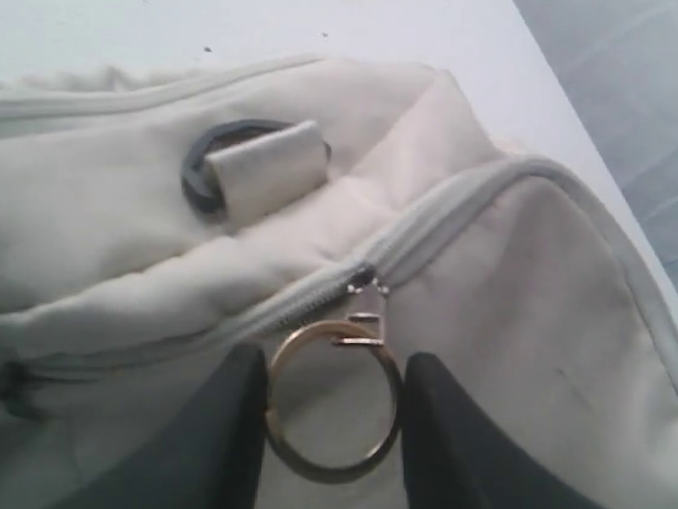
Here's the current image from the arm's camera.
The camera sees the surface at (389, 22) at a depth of 46.3 centimetres.
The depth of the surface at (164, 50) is 39.2 centimetres.
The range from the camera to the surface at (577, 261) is 22.9 centimetres.
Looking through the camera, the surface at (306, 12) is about 44.1 centimetres away.
